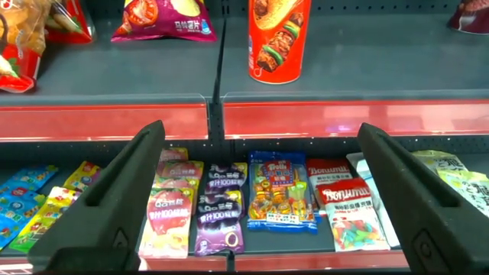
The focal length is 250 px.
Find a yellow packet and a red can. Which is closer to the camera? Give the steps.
Yellow packet: at (62, 197), depth ≈ 64.9 cm
Red can: at (279, 16), depth ≈ 24.1 cm
Comparison: 24.1 < 64.9
Closer: red can
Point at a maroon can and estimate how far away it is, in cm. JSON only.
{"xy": [469, 20], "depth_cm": 40.1}
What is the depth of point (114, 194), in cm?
8.0
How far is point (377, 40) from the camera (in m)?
0.379
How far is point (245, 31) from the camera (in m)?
0.423
